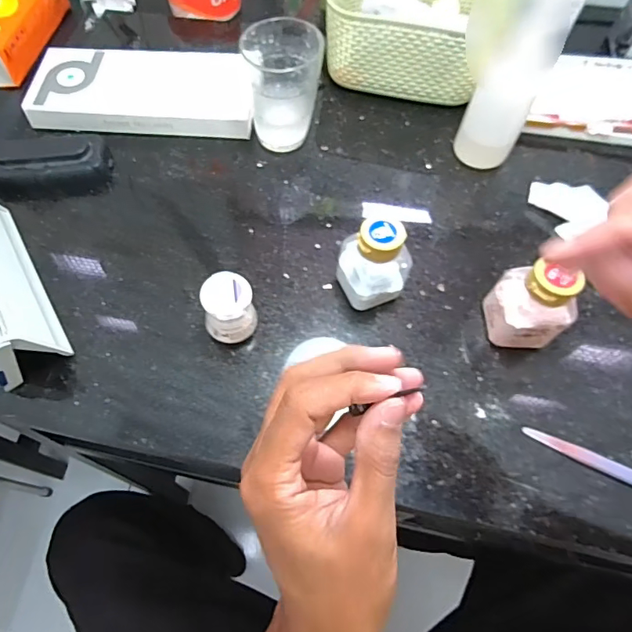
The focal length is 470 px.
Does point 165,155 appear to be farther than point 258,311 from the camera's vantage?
Yes

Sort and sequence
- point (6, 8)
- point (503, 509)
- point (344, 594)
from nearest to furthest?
point (344, 594), point (503, 509), point (6, 8)

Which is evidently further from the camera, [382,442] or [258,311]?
[258,311]

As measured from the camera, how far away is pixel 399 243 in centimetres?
32.0

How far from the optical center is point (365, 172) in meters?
0.437

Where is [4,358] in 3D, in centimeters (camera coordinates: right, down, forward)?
(-20.9, 2.8, 30.0)

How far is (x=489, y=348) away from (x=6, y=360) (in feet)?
1.123

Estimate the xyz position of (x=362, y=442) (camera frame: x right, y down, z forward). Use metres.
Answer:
(0.019, 0.053, 0.207)

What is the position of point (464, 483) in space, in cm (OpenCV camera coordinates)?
(9.3, 10.7, 32.2)

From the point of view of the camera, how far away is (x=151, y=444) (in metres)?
0.320

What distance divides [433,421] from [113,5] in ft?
1.928

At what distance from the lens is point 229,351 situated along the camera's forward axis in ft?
1.155

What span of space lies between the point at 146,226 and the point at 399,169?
0.234m

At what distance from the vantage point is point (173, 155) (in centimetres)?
43.4

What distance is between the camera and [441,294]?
0.385 metres

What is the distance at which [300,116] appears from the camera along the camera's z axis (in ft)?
1.363

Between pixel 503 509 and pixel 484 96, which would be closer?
pixel 503 509

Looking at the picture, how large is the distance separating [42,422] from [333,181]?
1.009ft

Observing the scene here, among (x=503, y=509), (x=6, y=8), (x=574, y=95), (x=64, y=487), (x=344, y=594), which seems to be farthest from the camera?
(x=64, y=487)

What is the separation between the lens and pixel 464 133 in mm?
427

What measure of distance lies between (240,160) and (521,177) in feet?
0.839

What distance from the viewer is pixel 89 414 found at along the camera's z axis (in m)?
0.324

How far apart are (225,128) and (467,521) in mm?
378
